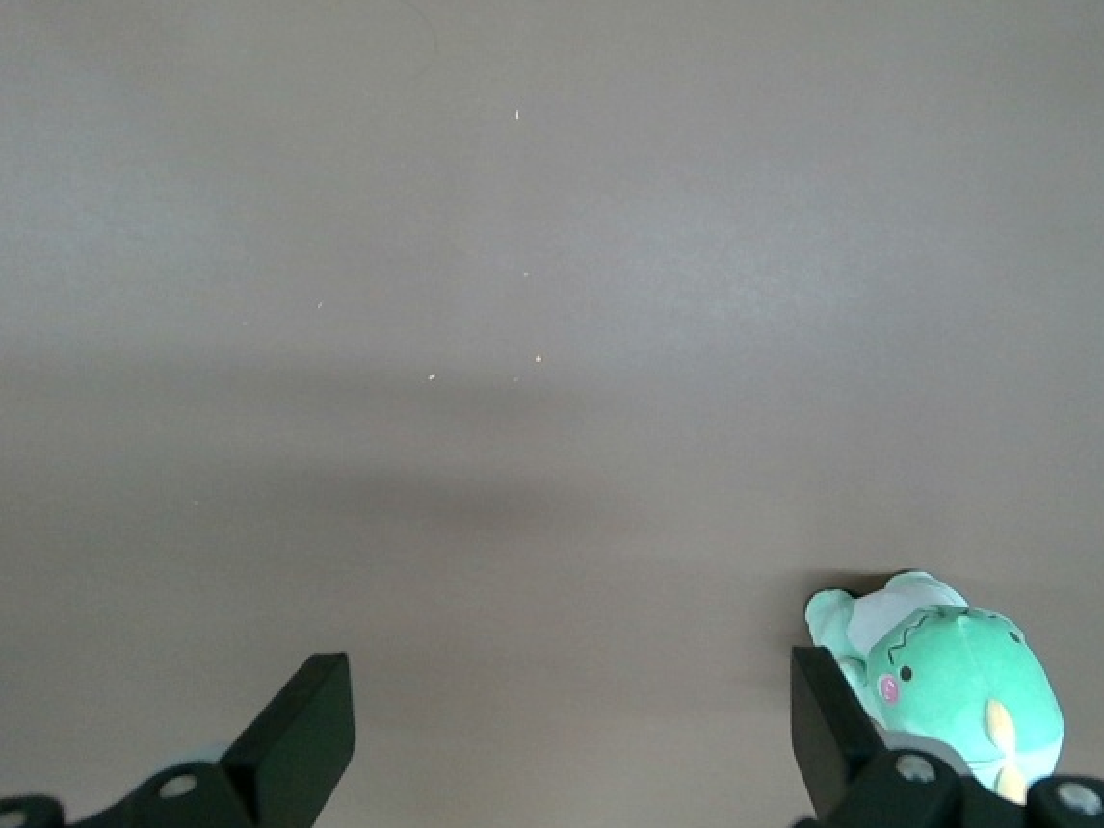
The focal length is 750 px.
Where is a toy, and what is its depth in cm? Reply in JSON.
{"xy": [945, 669], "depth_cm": 41.3}
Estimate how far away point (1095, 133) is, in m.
0.547
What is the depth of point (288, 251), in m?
0.548
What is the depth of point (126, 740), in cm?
58.3
